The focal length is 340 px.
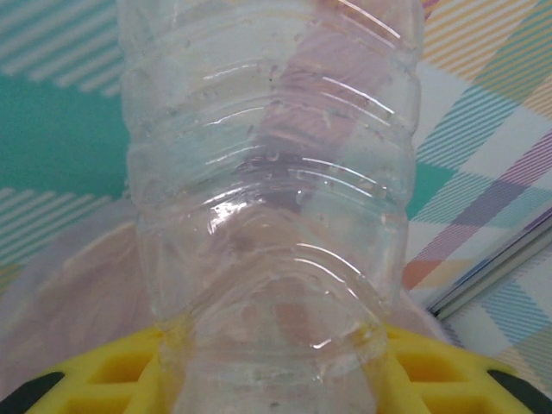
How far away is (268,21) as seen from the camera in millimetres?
202

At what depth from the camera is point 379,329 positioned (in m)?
0.078

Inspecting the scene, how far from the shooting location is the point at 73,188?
25.0cm

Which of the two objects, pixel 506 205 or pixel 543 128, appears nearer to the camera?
pixel 543 128

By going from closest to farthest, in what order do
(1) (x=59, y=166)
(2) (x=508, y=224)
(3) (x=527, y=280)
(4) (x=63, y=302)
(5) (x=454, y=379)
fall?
(5) (x=454, y=379) < (4) (x=63, y=302) < (1) (x=59, y=166) < (2) (x=508, y=224) < (3) (x=527, y=280)

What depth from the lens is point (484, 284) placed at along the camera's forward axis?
67.2 cm

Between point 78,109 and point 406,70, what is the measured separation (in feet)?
0.779

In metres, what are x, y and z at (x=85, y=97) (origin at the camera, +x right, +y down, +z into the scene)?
(-0.114, -0.068, 0.206)

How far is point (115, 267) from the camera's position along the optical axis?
20.8cm

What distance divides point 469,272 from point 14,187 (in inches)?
29.13

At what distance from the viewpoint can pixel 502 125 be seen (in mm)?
356

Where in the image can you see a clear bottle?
(272, 198)

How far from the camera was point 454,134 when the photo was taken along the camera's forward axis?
1.125 ft

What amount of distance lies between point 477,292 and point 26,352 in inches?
30.01

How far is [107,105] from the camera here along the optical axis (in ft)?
0.702

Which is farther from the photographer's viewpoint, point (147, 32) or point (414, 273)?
point (414, 273)

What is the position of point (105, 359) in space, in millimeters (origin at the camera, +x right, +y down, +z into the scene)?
(-33, 30, 67)

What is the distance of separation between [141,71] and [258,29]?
0.247ft
